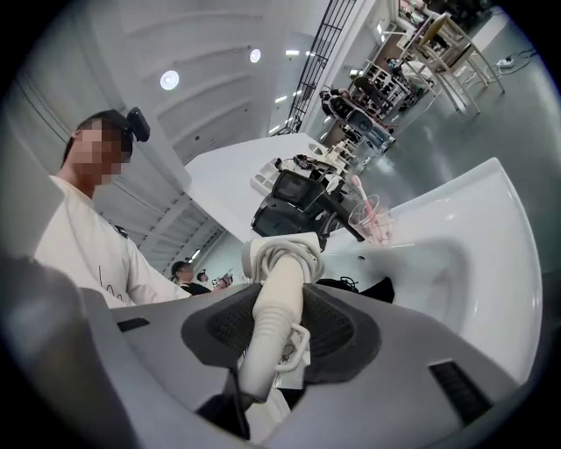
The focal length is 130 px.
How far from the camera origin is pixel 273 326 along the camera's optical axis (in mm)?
73

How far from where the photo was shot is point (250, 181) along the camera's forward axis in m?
3.097

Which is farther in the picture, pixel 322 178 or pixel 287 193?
pixel 287 193

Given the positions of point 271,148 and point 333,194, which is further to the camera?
point 271,148

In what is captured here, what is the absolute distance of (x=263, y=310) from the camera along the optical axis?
80mm

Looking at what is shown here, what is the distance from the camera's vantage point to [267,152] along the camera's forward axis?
350.8 centimetres

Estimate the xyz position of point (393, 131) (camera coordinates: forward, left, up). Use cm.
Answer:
(186.4, -218.4, 175.0)

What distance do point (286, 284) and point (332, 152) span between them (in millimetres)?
4509

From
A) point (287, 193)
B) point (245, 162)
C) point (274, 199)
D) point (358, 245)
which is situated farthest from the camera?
point (245, 162)

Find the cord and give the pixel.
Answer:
[279, 247]

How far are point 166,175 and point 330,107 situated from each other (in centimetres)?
297.5

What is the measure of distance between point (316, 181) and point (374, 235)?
1066 mm

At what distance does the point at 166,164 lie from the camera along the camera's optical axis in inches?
54.46

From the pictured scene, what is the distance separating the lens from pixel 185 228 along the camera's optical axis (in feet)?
10.561

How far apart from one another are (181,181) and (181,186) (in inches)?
5.15

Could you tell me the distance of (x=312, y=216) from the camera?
5.315ft

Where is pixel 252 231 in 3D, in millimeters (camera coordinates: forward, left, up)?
(2211, 510, -188)

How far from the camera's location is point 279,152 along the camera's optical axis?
141.48 inches
